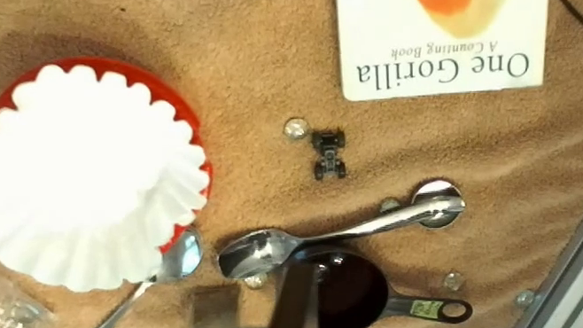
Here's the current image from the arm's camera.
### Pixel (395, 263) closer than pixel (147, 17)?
No.

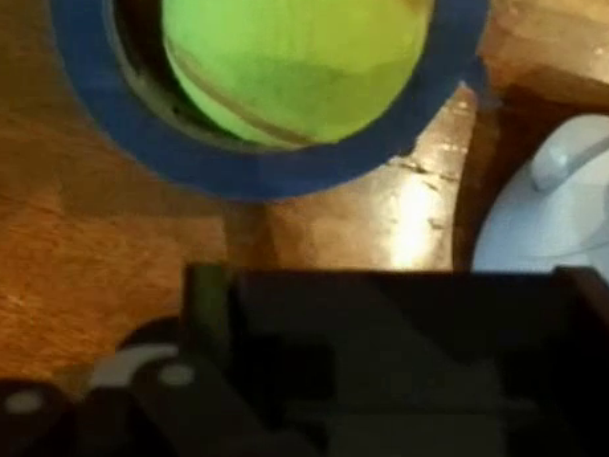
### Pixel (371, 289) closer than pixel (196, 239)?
Yes.

